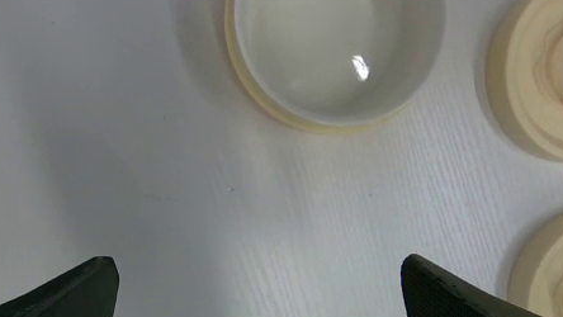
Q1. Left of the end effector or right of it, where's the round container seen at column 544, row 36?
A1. right

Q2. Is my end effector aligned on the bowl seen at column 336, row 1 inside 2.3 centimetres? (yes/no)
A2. no

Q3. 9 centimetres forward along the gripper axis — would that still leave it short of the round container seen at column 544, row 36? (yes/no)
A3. yes

